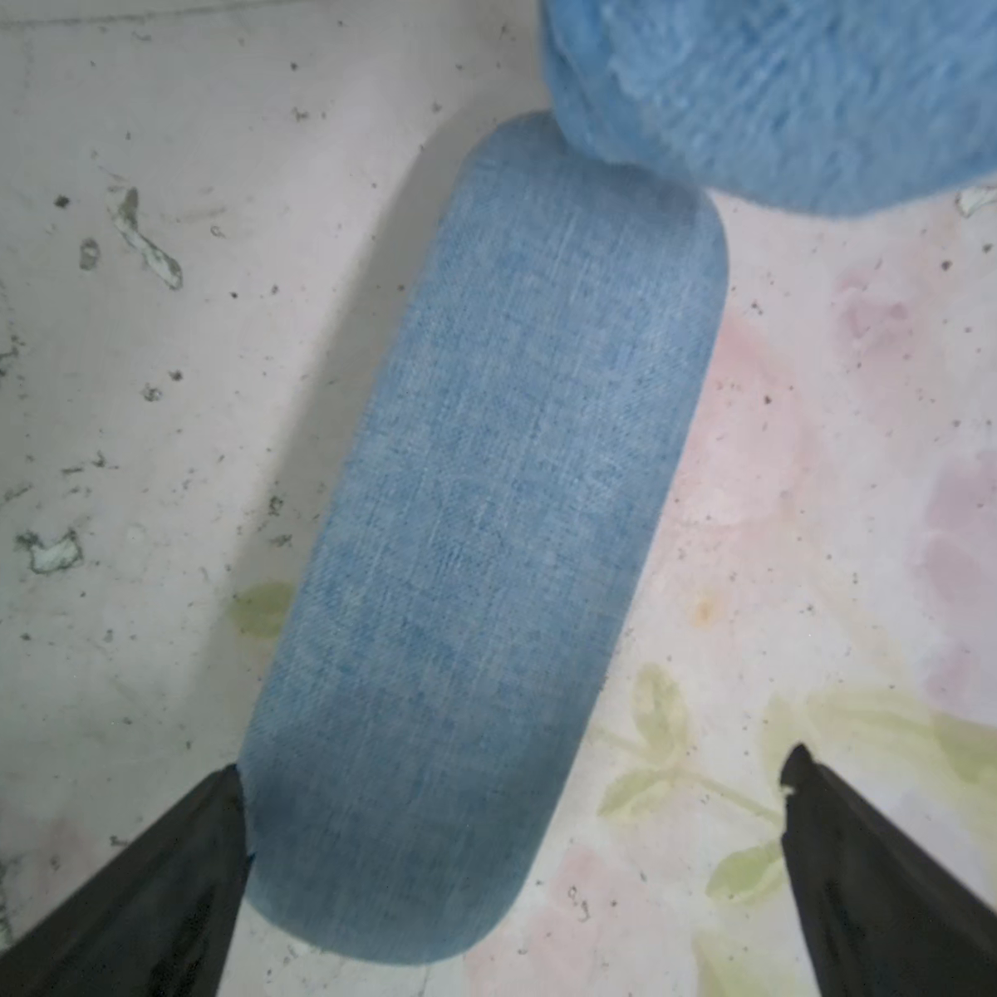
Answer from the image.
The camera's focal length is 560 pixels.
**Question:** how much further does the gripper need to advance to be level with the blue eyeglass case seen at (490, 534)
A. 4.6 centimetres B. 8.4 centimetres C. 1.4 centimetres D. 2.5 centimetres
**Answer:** D.

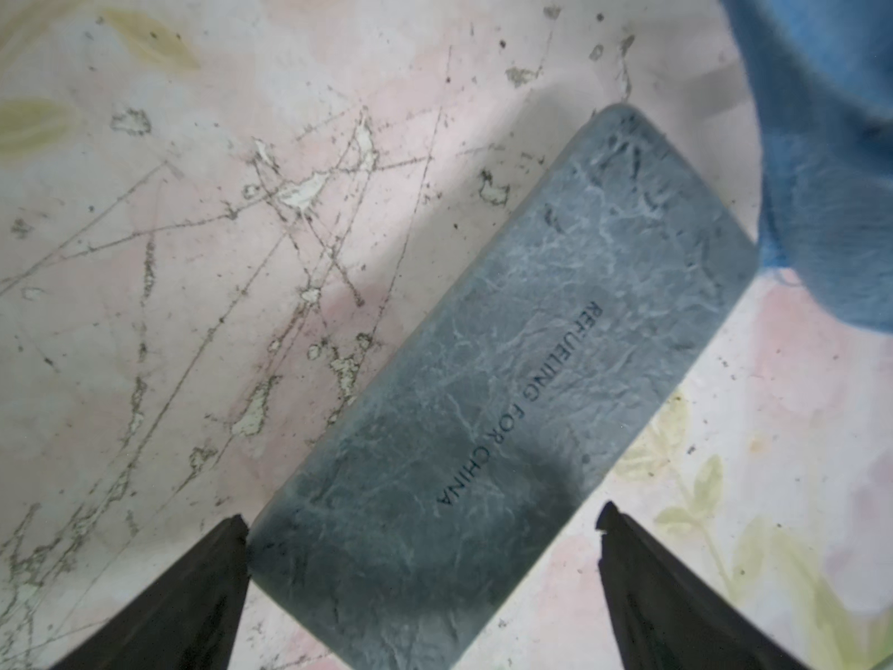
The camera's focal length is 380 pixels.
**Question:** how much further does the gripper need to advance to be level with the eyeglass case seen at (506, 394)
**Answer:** 2.0 centimetres.

